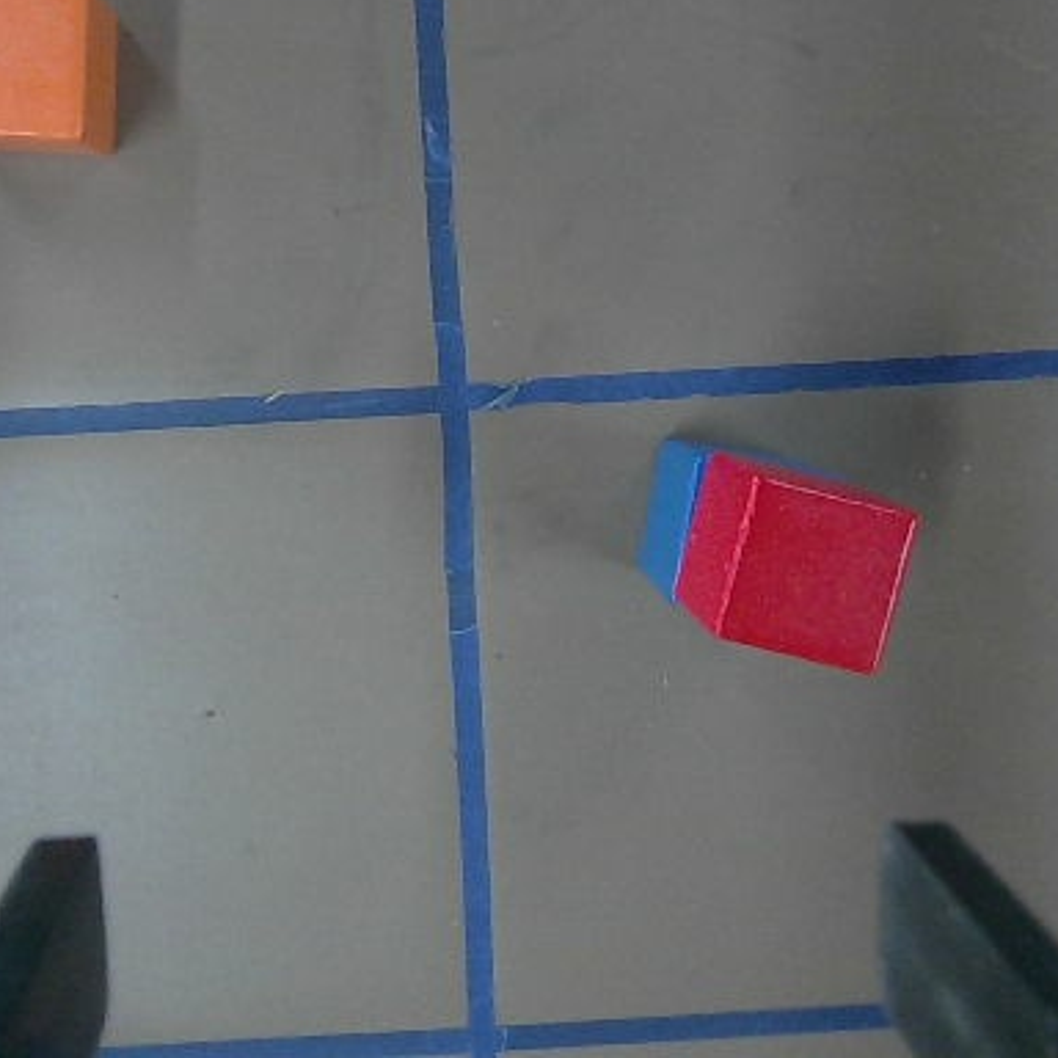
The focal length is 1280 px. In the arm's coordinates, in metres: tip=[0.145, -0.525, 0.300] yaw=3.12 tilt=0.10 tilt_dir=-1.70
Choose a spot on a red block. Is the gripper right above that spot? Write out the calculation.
Red block: pixel (797, 560)
Going straight down, the gripper lands at: (418, 546)
Error right in the picture ≈ 0.105 m
Error up in the picture ≈ 0.006 m
Picture right, in the arm's axes = (cos(yaw), sin(yaw)) = (cos(3.12), sin(3.12)) = (-1.000, 0.022)
Picture up, in the arm's axes = (-sin(yaw), cos(yaw)) = (-0.022, -1.000)
Move = error right * picture right + error up * picture up = 0.105 * (-1.000, 0.022) + 0.006 * (-0.022, -1.000) = (-0.105, -0.004) m
Goal = tip + move = (0.145, -0.525) + (-0.105, -0.004) = (0.040, -0.529) m
Length of the move = sqrt((-0.105)^2 + (-0.004)^2) = 0.105 m
Lined up (within 0.02 m)? 0.105 >= 0.02, so no
